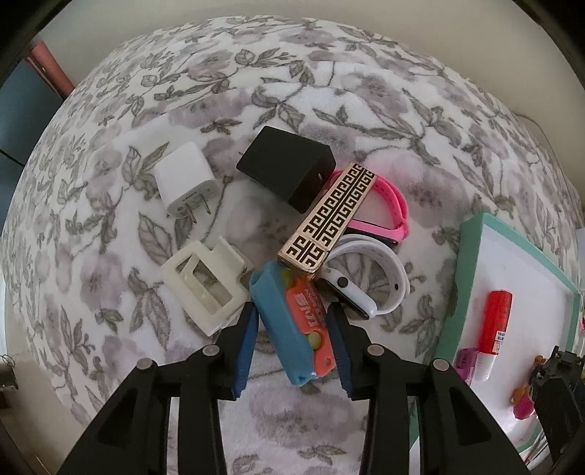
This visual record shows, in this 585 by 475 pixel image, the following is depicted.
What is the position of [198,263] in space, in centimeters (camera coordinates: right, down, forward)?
(-6.4, 0.9, 14.7)

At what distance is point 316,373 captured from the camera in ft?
0.332

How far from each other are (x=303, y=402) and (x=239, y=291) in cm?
8.9

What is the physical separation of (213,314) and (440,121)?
264mm

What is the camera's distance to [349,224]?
0.393 feet

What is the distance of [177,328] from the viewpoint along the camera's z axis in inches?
5.47

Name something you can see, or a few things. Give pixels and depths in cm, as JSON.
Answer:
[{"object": "white charger", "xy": [184, 179], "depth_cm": 13.3}, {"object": "gold patterned bar", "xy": [328, 215], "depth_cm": 11.7}]

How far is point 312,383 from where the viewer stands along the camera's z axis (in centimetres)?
13.1

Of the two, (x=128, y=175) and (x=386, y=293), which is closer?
(x=386, y=293)

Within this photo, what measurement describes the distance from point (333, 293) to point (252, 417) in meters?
0.107

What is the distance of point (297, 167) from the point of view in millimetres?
122

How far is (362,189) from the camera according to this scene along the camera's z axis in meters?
0.124

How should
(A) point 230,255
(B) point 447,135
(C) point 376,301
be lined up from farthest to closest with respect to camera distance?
(B) point 447,135 > (C) point 376,301 > (A) point 230,255

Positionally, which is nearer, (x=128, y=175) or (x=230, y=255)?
(x=230, y=255)

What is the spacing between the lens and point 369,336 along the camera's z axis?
5.33 inches

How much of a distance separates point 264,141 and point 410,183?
111mm

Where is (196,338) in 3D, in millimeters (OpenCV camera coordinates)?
(-66, 60, 138)

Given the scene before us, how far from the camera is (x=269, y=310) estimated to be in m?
0.109
